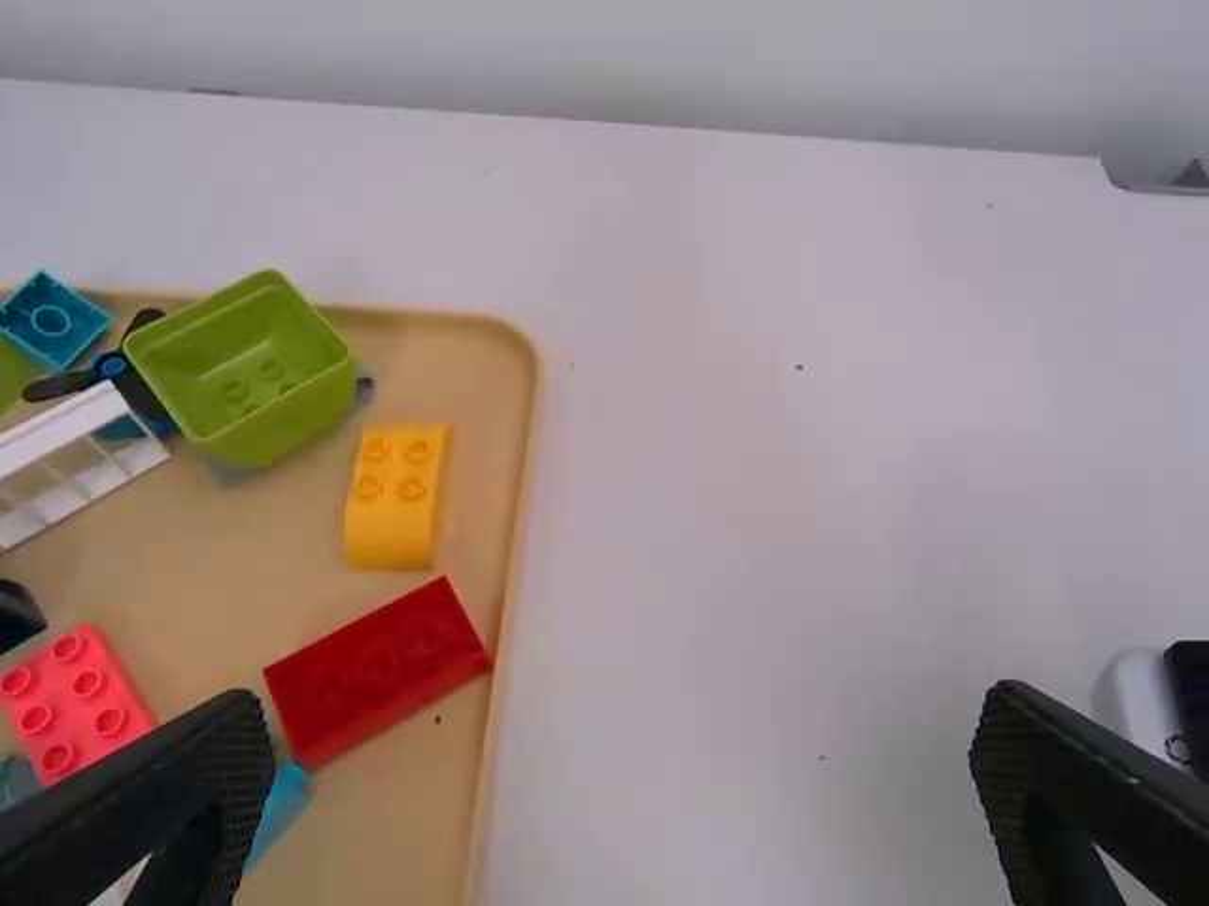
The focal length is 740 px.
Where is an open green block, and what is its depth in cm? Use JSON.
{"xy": [244, 367], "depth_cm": 30.0}
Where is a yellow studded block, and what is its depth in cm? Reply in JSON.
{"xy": [395, 499], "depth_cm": 27.3}
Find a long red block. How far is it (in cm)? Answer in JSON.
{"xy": [380, 672], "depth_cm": 23.7}
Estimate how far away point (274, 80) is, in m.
0.457
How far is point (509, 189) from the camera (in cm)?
40.6
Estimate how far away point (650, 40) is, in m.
0.423
